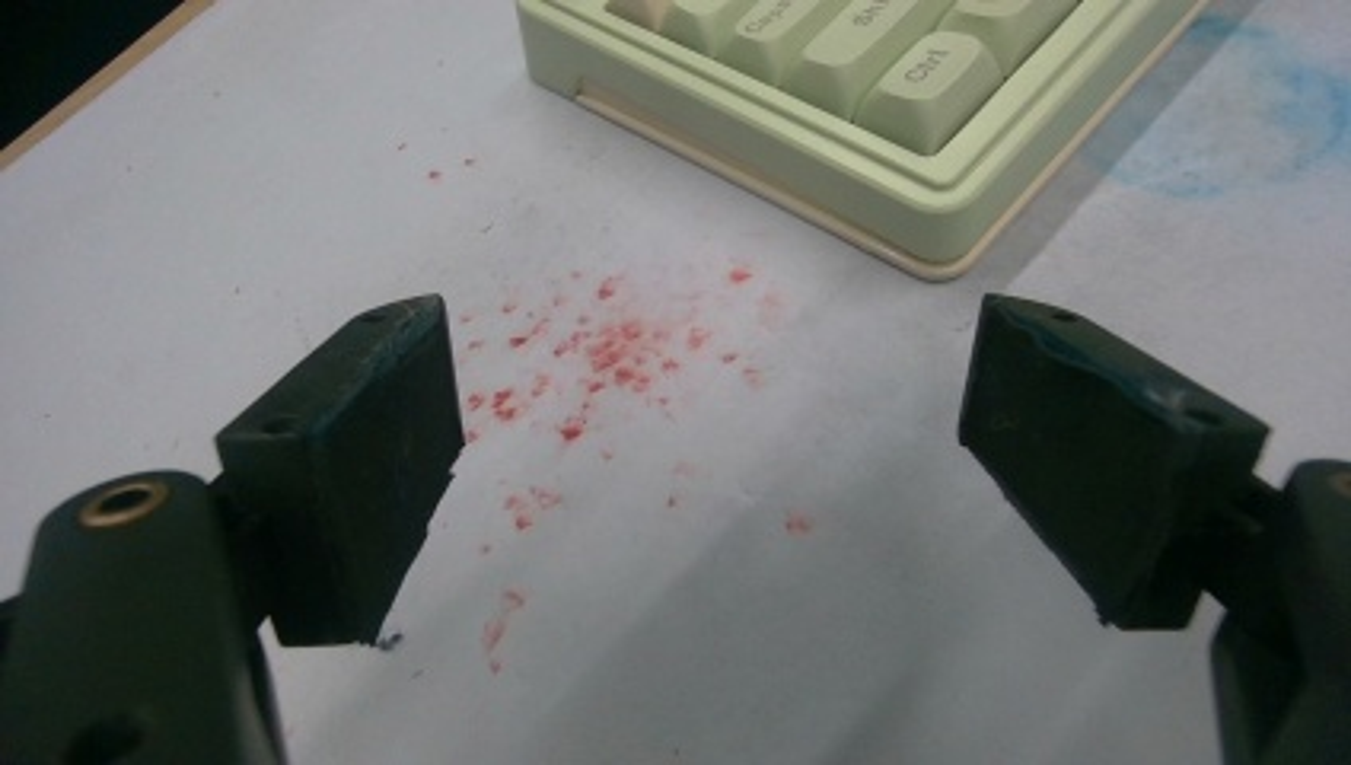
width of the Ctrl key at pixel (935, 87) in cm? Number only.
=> 2.3
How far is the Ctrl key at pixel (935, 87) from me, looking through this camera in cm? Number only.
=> 12.3
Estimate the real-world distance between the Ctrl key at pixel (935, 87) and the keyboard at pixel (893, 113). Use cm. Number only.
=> 0.8
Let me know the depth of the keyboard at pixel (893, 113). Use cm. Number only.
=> 12.7
